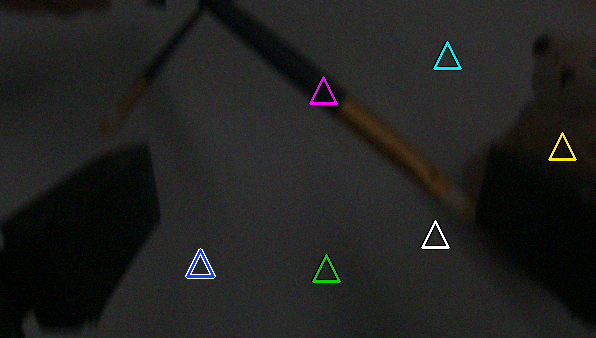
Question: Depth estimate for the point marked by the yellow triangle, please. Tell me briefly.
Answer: Somewhere near 4.6 inches.

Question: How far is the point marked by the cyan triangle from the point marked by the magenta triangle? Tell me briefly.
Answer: My estimate is 8.4 inches.

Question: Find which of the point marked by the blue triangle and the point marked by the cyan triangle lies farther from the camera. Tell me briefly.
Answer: That's the point marked by the cyan triangle.

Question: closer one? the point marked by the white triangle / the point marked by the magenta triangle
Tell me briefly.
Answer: It looks like the point marked by the magenta triangle is nearer.

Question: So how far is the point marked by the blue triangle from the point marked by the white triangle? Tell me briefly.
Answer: They're about 5.3 inches apart.

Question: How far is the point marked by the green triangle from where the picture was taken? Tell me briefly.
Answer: Estimated at 6.9 inches.

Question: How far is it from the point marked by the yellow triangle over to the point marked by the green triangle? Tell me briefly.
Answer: It's about 4.6 inches.

